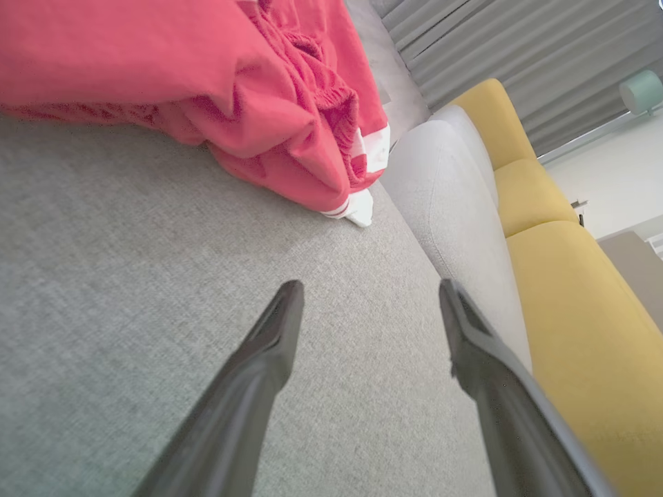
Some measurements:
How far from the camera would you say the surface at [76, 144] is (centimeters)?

13.8 cm

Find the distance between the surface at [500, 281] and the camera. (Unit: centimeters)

77.4 cm

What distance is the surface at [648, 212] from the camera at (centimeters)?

154.8 cm

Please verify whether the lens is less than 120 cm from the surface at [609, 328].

yes

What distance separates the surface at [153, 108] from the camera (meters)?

0.142 m

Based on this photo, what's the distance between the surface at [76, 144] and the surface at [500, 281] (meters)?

0.820 m

